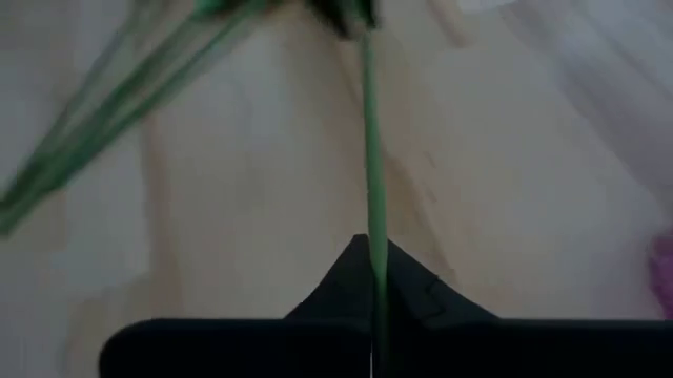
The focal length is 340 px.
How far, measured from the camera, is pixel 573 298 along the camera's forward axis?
0.150 metres

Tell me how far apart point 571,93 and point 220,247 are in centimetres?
21.5

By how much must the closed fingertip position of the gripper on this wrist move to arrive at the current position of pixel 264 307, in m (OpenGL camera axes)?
(-0.046, -0.036, -0.051)

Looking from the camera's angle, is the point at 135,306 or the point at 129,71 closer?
the point at 135,306

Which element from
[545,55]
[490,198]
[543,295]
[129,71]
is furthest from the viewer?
[129,71]

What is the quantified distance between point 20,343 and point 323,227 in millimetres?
153

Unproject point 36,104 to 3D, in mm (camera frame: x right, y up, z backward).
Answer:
(-206, 59, -229)

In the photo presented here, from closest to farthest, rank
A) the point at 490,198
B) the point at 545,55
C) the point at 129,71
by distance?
the point at 490,198 → the point at 545,55 → the point at 129,71

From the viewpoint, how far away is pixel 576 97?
7.74 inches

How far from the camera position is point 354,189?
0.599 ft

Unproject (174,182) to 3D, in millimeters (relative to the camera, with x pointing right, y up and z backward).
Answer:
(-94, 5, -194)

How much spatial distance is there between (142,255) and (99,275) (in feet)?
0.075

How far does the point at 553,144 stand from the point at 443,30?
4.11 inches

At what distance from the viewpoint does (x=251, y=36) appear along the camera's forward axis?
0.792 feet

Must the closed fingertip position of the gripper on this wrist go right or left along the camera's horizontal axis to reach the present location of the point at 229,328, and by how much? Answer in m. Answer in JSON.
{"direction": "left", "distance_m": 0.022}

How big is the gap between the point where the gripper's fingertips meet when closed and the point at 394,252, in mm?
19

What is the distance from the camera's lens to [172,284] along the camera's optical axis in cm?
16.8

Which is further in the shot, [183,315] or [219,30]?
[219,30]

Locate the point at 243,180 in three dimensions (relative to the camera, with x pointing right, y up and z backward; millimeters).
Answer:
(-54, 6, -191)

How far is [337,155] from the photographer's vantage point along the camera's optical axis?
19.2 cm

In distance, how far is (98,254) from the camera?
0.178 metres

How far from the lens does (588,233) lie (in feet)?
0.532

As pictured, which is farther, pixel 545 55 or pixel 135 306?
pixel 545 55

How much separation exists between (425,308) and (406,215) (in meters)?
0.113

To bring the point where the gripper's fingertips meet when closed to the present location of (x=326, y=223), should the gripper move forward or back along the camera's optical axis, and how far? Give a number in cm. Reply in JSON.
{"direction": "forward", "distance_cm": 6.6}

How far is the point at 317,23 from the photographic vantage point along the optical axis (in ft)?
0.793

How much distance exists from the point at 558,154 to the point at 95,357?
9.84 inches
